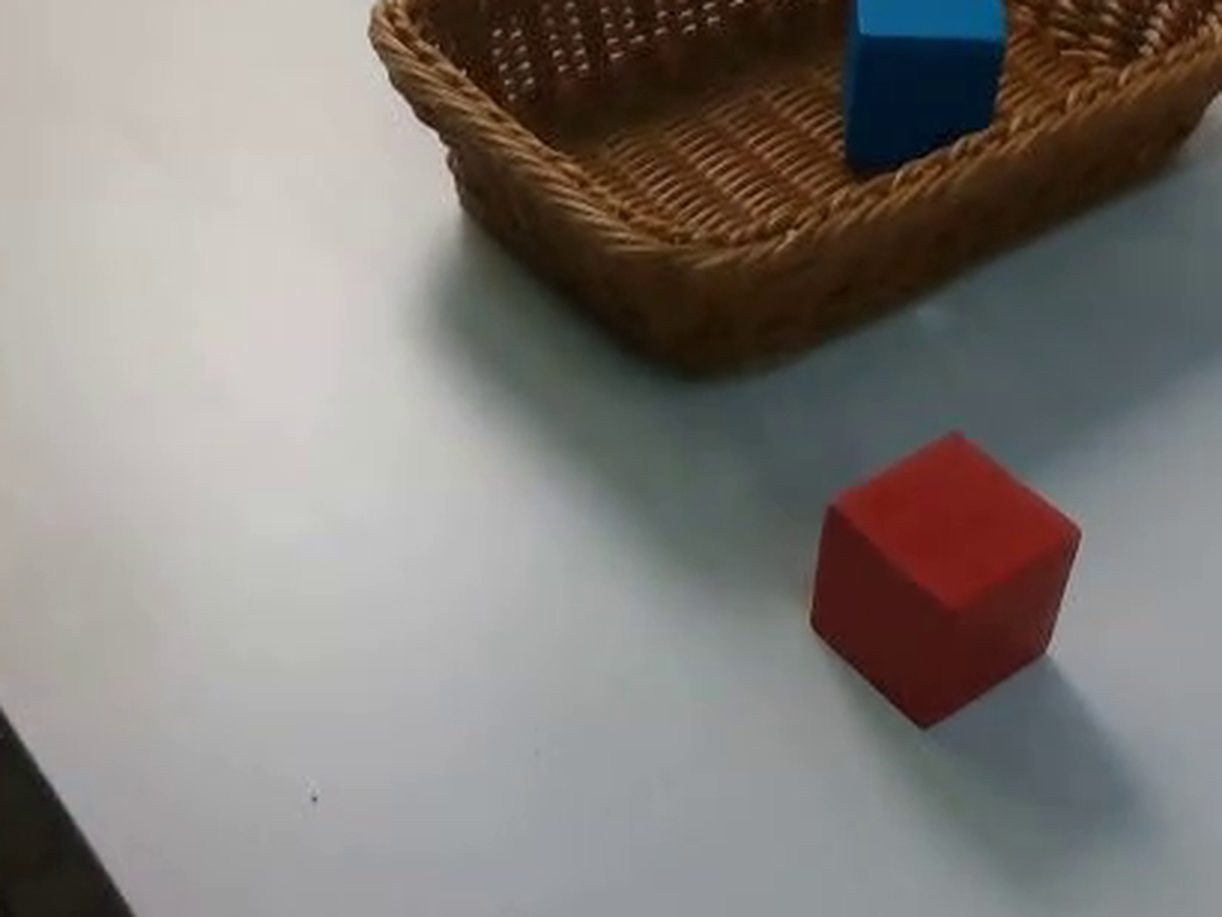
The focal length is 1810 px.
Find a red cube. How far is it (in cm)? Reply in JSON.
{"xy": [945, 574], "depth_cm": 46.6}
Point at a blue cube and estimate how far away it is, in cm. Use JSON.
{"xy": [927, 52], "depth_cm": 62.3}
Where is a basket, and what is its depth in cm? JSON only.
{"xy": [661, 258], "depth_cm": 52.4}
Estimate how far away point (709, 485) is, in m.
0.56
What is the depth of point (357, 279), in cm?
62.4
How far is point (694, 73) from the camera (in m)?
0.70
